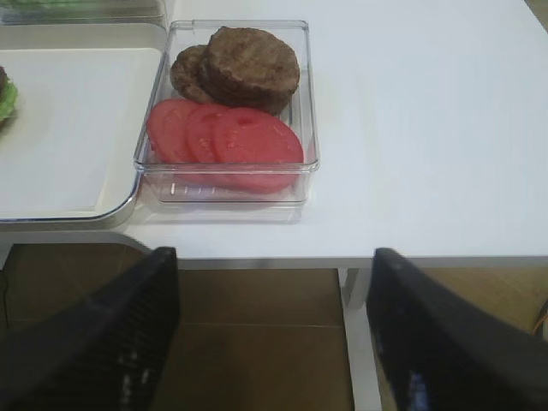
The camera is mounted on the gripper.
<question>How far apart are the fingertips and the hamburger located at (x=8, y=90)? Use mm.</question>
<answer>372 mm.</answer>
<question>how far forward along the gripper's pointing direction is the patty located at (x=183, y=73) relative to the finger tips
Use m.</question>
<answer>About 0.283 m along the axis.</answer>
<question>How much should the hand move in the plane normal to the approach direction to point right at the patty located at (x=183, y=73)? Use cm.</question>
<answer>It's 8.1 cm left and 2.9 cm up in the gripper's frame.</answer>
